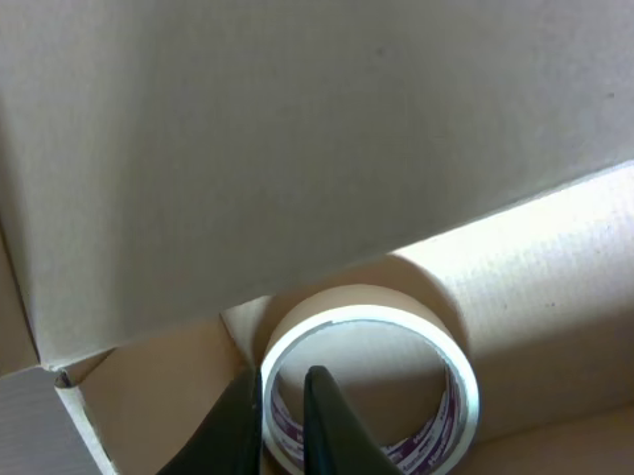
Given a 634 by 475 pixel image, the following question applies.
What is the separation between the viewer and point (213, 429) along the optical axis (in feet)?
0.211

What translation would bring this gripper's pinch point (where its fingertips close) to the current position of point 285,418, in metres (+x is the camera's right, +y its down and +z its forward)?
(-0.005, 0.050, 0.102)

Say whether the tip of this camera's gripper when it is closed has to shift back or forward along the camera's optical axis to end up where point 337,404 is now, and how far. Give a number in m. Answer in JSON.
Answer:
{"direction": "back", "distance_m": 0.020}

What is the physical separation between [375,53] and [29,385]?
0.229 m

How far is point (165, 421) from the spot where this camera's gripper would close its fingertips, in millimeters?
49

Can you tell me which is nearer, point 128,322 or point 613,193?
point 128,322

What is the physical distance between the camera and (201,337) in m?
0.164

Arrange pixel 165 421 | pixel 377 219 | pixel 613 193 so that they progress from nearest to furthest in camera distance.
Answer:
pixel 377 219 → pixel 165 421 → pixel 613 193

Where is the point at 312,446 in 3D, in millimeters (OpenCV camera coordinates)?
(-1, 36, 73)

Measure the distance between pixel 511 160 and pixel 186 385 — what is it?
0.118 m

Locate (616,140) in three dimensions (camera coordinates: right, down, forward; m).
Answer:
(0.052, -0.017, 0.079)

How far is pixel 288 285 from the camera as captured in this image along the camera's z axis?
8.5 cm

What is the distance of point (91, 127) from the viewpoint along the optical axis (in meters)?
0.090

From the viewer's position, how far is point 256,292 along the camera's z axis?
8.6 cm

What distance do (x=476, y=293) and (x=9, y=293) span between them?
0.167 meters

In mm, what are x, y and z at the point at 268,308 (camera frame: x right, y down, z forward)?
(-22, 31, 190)

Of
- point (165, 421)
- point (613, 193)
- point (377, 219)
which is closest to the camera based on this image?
point (377, 219)

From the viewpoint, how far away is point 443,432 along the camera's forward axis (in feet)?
0.616

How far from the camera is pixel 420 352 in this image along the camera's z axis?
0.193 meters

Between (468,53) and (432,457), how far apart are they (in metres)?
0.168

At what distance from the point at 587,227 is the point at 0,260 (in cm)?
19.9

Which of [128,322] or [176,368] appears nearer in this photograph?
[128,322]

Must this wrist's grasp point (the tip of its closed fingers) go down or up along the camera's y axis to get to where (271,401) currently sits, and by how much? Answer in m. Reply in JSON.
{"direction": "down", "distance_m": 0.037}

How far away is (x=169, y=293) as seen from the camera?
87mm

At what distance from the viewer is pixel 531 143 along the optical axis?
8.1 centimetres

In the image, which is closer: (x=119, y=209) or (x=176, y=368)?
(x=119, y=209)

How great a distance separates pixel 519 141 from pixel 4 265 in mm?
109
